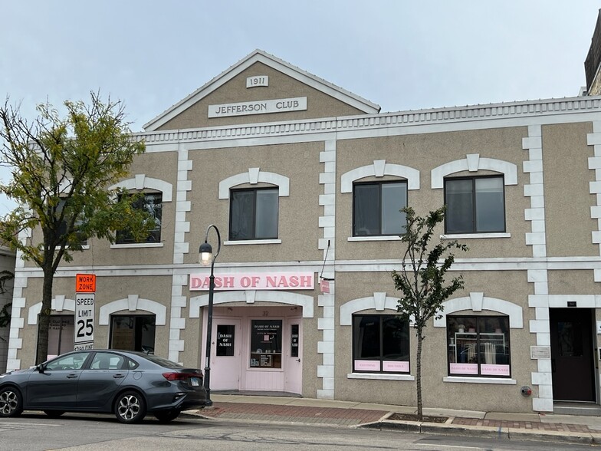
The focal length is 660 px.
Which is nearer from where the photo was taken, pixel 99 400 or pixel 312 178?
pixel 99 400

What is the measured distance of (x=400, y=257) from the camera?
17047 millimetres

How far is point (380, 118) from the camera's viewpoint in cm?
1789

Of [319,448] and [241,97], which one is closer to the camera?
[319,448]

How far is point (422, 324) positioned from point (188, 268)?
734 cm

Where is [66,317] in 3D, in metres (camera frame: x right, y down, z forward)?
(-6.98, 2.75, 19.73)

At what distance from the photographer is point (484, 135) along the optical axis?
1705 cm

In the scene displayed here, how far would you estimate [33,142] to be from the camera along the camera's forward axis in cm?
2033

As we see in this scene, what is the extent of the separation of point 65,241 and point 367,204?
793 cm

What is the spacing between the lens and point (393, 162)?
17594 mm

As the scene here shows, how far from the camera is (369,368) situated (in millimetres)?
16875

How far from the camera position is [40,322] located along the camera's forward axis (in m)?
18.4

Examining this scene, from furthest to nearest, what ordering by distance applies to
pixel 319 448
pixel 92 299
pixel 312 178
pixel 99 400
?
1. pixel 312 178
2. pixel 92 299
3. pixel 99 400
4. pixel 319 448

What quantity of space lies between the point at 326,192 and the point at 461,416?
6705mm

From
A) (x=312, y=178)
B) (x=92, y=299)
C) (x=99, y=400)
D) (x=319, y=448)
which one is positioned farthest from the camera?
(x=312, y=178)

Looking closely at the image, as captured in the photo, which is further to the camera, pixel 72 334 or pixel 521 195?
pixel 72 334

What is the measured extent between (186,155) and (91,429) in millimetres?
9743

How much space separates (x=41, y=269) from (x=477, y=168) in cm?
1295

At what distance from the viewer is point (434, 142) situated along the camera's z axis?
1734 centimetres

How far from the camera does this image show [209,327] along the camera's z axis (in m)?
15.7

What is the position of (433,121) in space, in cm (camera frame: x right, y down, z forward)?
(351, -274, 1745)

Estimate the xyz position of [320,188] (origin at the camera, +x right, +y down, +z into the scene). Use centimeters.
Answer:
(53, -101, 1806)

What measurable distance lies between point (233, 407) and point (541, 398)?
7.22 m
